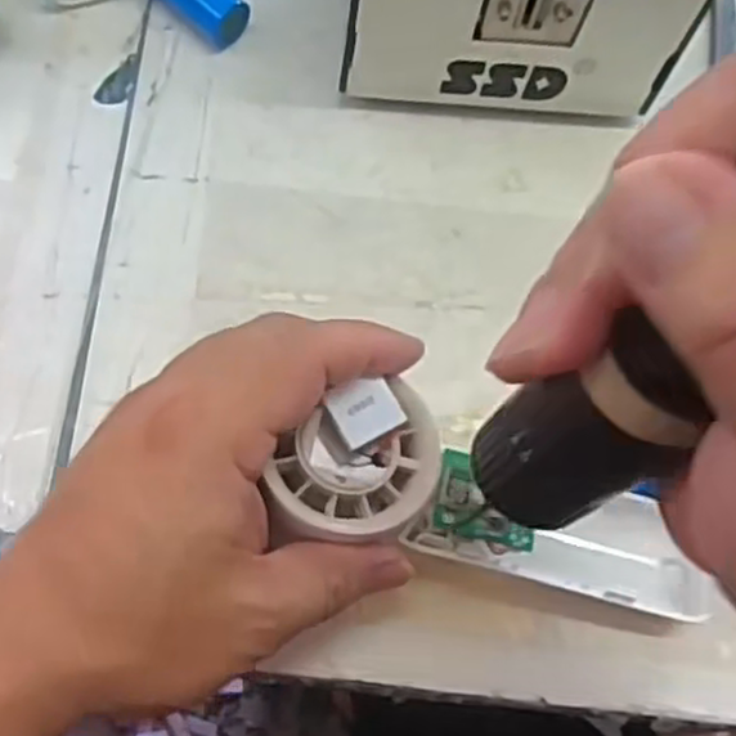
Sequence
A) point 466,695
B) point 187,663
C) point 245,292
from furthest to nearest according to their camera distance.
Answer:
point 245,292 > point 466,695 > point 187,663

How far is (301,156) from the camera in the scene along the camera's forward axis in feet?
1.291

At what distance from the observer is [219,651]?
24.7 cm

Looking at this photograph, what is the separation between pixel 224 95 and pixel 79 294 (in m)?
0.114

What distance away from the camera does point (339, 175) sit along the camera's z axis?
1.283ft

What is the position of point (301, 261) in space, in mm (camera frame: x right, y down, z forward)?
(-28, -42, 373)

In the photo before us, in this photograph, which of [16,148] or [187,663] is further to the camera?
[16,148]

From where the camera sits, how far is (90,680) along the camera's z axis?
0.236 m

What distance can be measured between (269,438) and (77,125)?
0.673 ft

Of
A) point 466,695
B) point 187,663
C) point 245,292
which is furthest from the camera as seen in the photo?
point 245,292

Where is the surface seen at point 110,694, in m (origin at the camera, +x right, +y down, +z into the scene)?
(-0.071, 0.090, 0.239)

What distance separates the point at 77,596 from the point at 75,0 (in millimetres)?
289

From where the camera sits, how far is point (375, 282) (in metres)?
0.371

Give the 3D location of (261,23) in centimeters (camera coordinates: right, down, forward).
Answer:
(-5.0, -15.5, 41.8)

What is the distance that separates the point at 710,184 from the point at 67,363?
25.4 centimetres

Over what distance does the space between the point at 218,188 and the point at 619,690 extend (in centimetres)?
24.1

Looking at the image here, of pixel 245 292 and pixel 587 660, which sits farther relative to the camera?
pixel 245 292

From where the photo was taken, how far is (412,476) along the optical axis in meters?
0.291

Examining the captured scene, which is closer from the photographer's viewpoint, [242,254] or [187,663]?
[187,663]

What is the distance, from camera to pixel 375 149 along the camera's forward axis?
1.308ft

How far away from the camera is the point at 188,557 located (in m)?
0.238

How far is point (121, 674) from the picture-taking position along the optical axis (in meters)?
0.237

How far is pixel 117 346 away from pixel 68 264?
43mm
